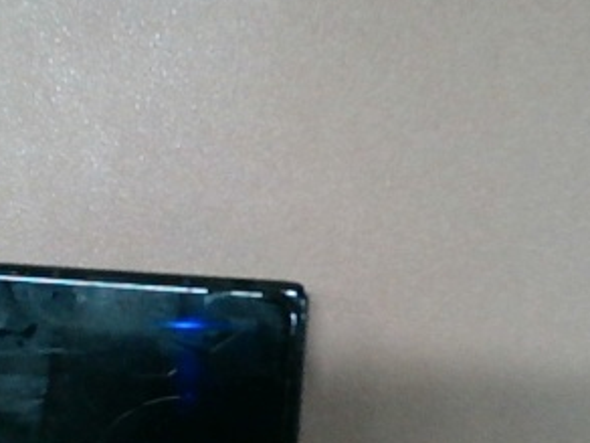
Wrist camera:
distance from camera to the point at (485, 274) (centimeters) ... 16
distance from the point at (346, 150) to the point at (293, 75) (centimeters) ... 2
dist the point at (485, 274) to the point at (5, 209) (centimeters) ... 10
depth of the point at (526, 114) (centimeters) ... 17
